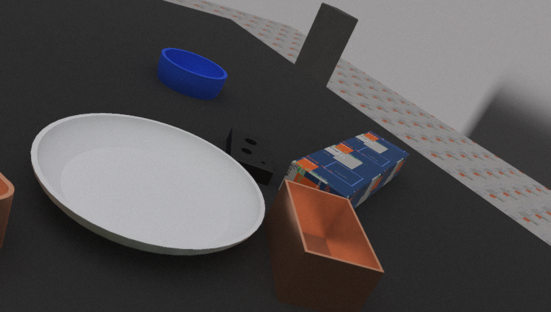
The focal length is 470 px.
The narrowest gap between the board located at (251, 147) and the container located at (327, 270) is 5.6 cm.
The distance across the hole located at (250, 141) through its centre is 1.2 cm.
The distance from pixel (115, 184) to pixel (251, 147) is 14.6 cm.
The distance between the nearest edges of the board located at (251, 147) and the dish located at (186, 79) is 8.4 cm.
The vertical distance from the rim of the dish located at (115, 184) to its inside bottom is 1.7 cm.
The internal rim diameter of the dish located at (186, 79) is 6.9 cm.
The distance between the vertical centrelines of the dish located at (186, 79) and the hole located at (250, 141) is 14.7 cm.
